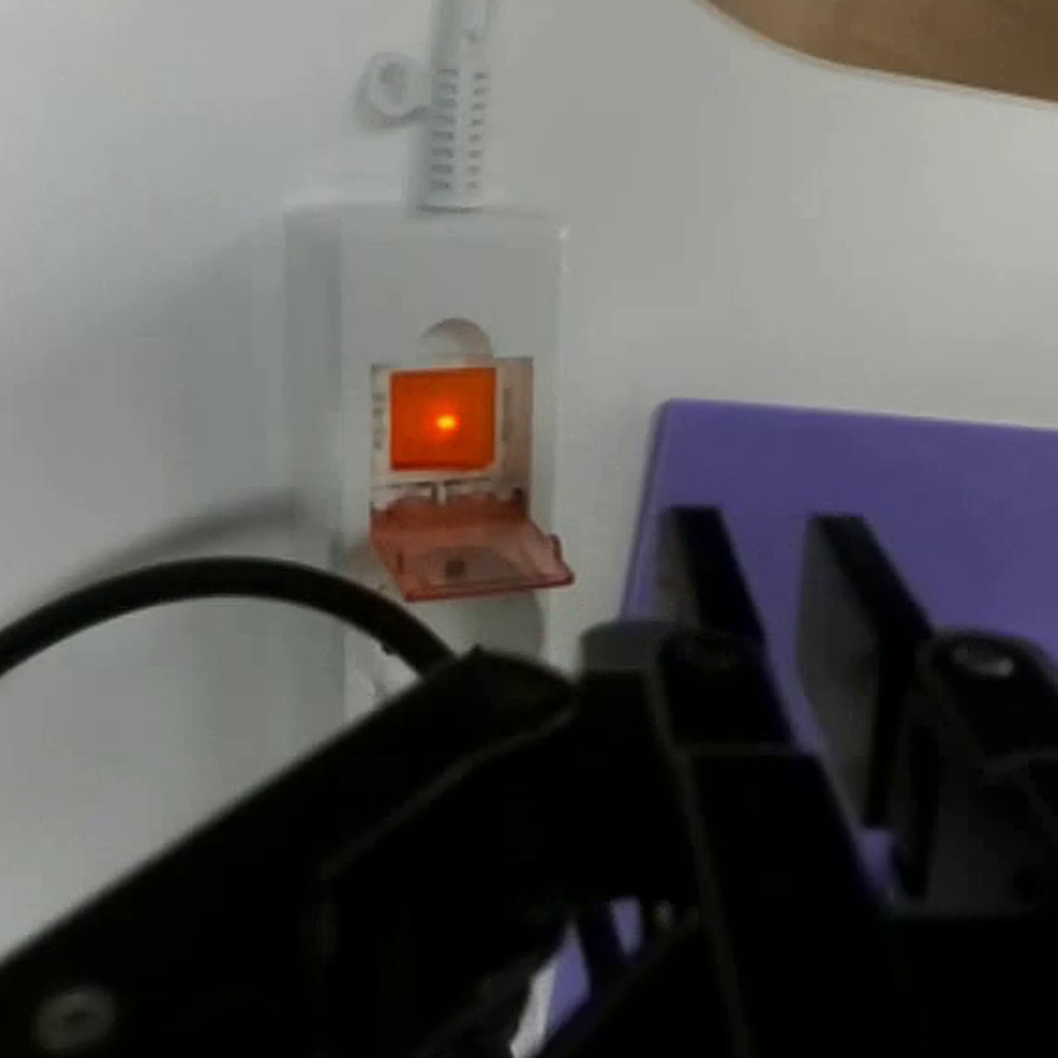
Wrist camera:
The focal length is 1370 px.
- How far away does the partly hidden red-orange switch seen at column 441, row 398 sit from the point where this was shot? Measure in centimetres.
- I'd estimate 26.6 centimetres.
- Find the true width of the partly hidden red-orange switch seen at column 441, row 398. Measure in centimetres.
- Probably around 2.1 centimetres.
